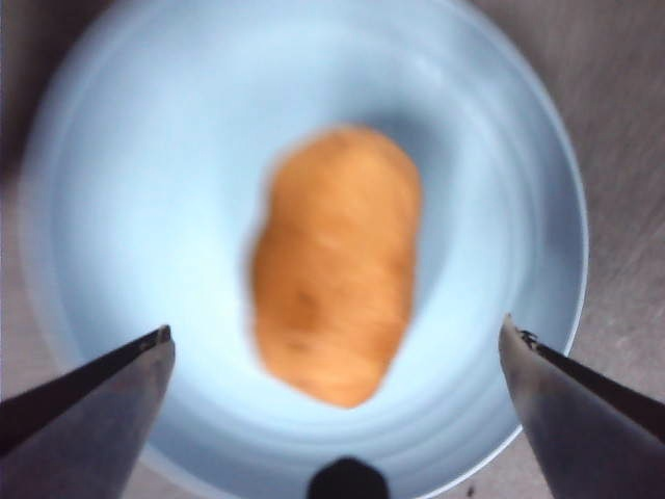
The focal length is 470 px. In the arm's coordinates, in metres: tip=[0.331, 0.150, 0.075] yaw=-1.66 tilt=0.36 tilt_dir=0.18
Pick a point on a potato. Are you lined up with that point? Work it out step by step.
Potato: pixel (336, 264)
Going straight down, the gripper lands at: (343, 330)
Gap right in the image ≈ -0.002 m
Gap up in the image ≈ 0.020 m
Image right, in the arm's axes = (cos(yaw), sin(yaw)) = (cos(-1.66), sin(-1.66)) = (-0.089, -0.996)
Image up, in the arm's axes = (-sin(yaw), cos(yaw)) = (0.996, -0.089)
Move = gap right * image right + gap up * image up = -0.002 * (-0.089, -0.996) + 0.020 * (0.996, -0.089) = (0.020, 0.000) m
Goal = tip + move = (0.331, 0.150) + (0.020, 0.000) = (0.351, 0.150) m
Length of the move = sqrt(0.020^2 + 0.000^2) = 0.02000 m
Lined up (within 0.02 m)? 0.02000 >= 0.02, so no
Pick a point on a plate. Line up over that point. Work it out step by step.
Plate: pixel (104, 208)
Going straight down, the gripper lands at: (343, 330)
Gap right in the image ≈ -0.099 m
Gap up in the image ≈ 0.039 m
Image right, in the arm's axes = (cos(yaw), sin(yaw)) = (cos(-1.66), sin(-1.66)) = (-0.089, -0.996)
Image up, in the arm's axes = (-sin(yaw), cos(yaw)) = (0.996, -0.089)
Move = gap right * image right + gap up * image up = -0.099 * (-0.089, -0.996) + 0.039 * (0.996, -0.089) = (0.048, 0.095) m
Goal = tip + move = (0.331, 0.150) + (0.048, 0.095) = (0.379, 0.245) m
Length of the move = sqrt(0.048^2 + 0.095^2) = 0.106 m
Already lined up (within 0.02 m)? 0.106 >= 0.02, so no
